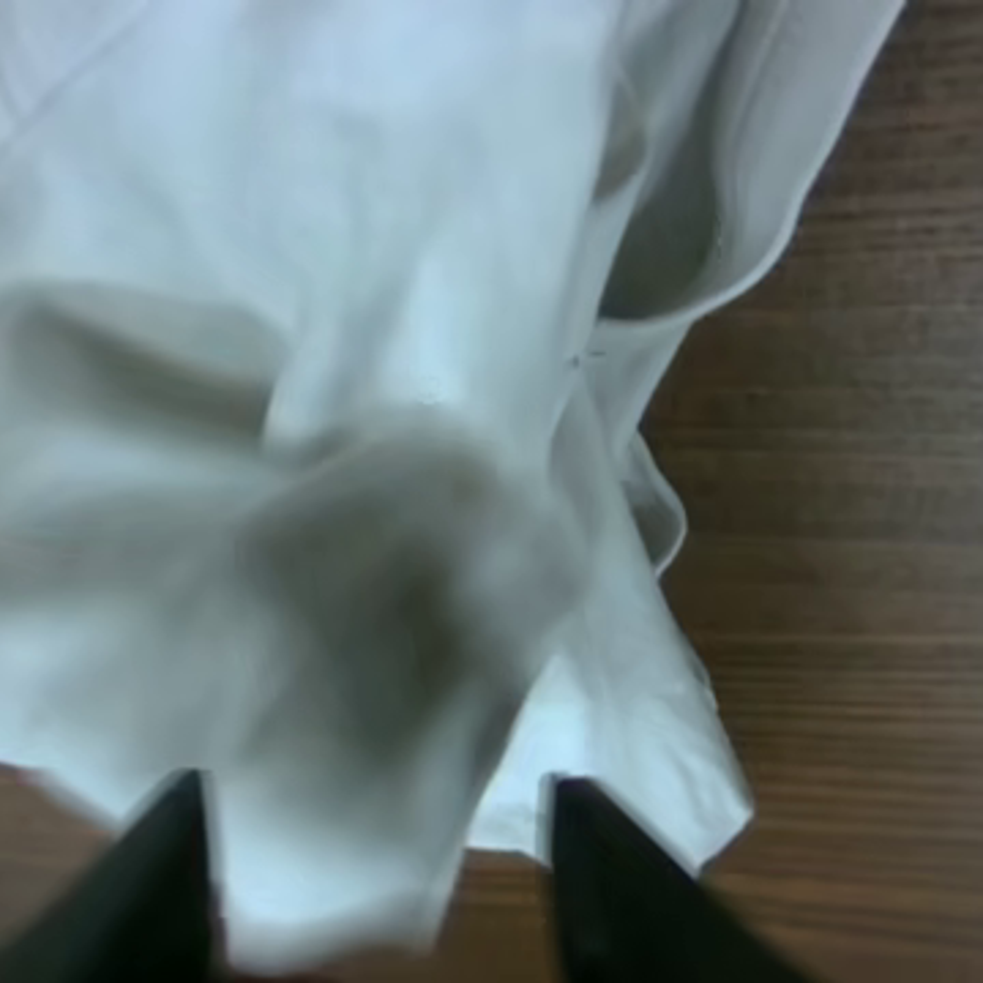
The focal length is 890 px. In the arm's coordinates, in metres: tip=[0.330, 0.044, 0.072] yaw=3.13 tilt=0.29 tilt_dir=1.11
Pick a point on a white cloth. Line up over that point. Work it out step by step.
White cloth: pixel (96, 465)
Spot straight below the gripper: (445, 510)
Error right in the image: about -0.065 m
Error up in the image: about -0.012 m (measured parallel to the ground, though from here the point appears above the landing spot)
Image right, in the arm's axes = (cos(yaw), sin(yaw)) = (cos(3.13), sin(3.13)) = (-1.000, 0.012)
Image up, in the arm's axes = (-sin(yaw), cos(yaw)) = (-0.012, -1.000)
Move = error right * image right + error up * image up = -0.065 * (-1.000, 0.012) + (-0.012) * (-0.012, -1.000) = (0.065, 0.011) m
Goal = tip + move = (0.330, 0.044) + (0.065, 0.011) = (0.395, 0.055) m
Length of the move = sqrt(0.065^2 + 0.011^2) = 0.066 m
Lined up before moving (within 0.02 m)? 0.066 >= 0.02, so no
